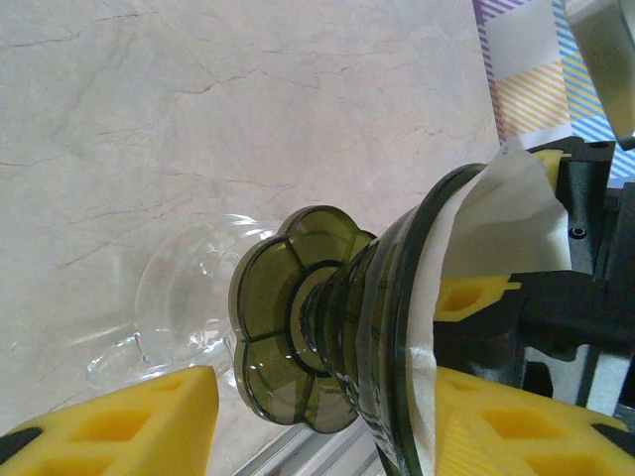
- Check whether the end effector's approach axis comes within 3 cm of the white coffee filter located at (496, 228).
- no
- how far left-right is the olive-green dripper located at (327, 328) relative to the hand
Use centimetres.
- Close to 0.5 cm right.
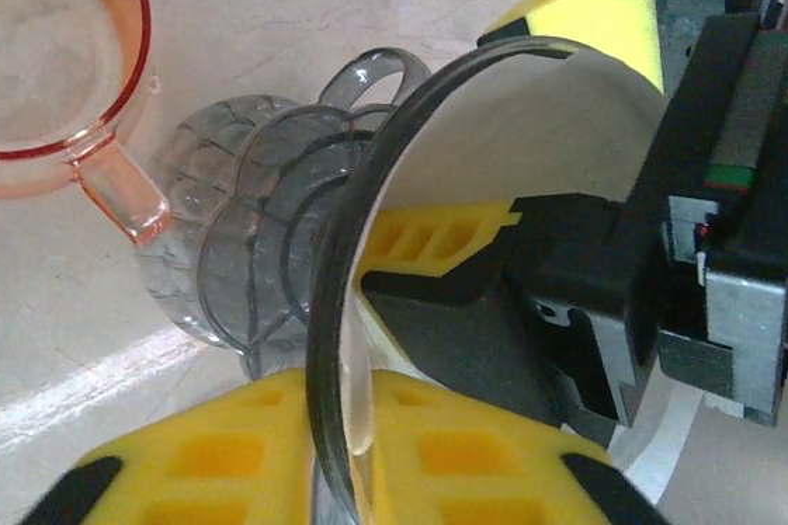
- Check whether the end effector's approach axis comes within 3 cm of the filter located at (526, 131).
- no
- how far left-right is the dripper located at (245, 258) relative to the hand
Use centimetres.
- Close to 2.6 cm left.
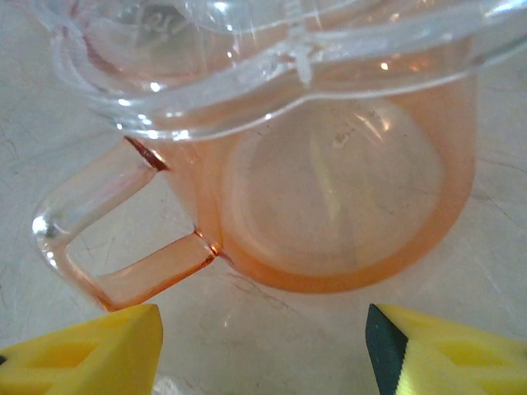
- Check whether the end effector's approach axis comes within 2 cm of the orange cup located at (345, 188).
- no
